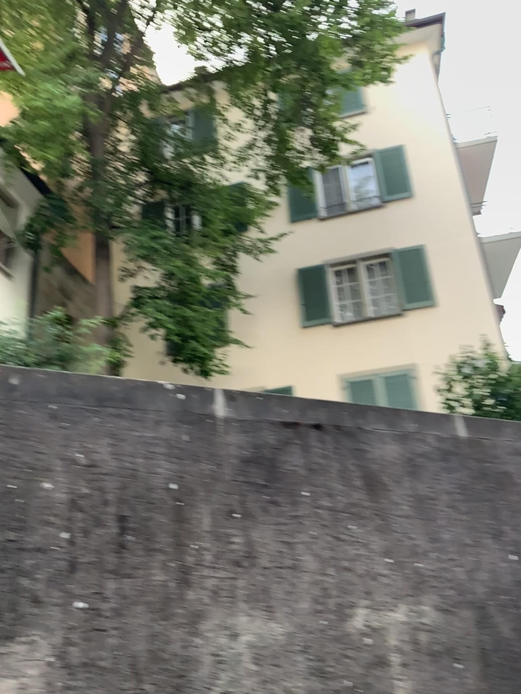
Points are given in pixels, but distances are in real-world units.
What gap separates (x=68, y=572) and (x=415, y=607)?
5.62 feet

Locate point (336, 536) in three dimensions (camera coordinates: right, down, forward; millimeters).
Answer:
(362, 927, 2818)

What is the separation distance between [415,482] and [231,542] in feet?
4.12

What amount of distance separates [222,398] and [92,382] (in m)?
0.64

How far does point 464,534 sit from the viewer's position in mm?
3293

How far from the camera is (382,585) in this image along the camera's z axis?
2834mm

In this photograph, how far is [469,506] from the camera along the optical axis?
3.41 metres

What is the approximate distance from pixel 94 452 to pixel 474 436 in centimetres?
248

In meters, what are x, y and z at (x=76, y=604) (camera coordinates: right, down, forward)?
(-0.66, 0.93, 2.08)

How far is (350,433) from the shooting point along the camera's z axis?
3.17 meters

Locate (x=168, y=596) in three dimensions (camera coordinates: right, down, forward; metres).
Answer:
(-0.36, 0.98, 2.26)

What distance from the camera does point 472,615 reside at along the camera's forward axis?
305cm

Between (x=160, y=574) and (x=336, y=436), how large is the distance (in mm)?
1220

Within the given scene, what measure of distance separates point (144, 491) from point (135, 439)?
22 centimetres

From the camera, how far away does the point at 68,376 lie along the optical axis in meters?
2.43

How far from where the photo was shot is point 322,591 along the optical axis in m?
2.64

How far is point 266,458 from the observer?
9.22 feet

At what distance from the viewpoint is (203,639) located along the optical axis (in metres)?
2.26
